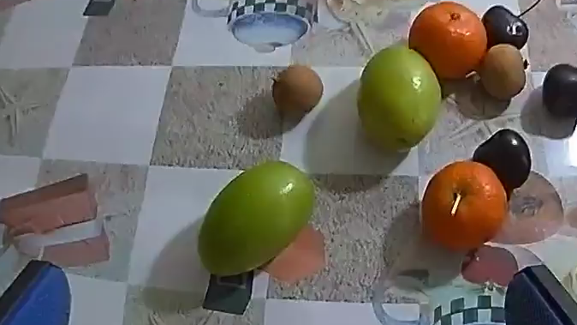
The overall length of the green fruit @ <262, 209> works out to 5.8 cm.
The real width of the green fruit @ <262, 209> is roughly 3.5 cm.
Relative to the camera, the green fruit @ <262, 209> sits at a depth of 21.1 cm.
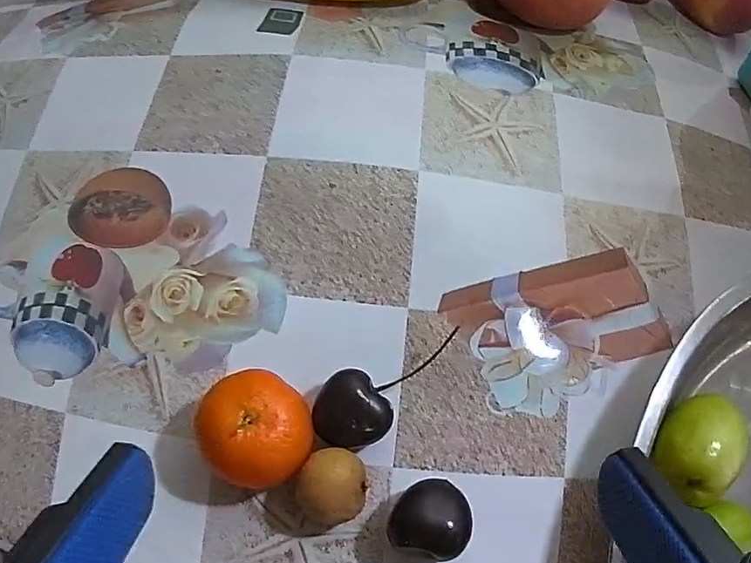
The real width of the dark cherry @ <354, 414> is roughly 2.6 cm.
Relative to the camera, the orange @ <253, 422> sits at a depth of 16.3 cm.
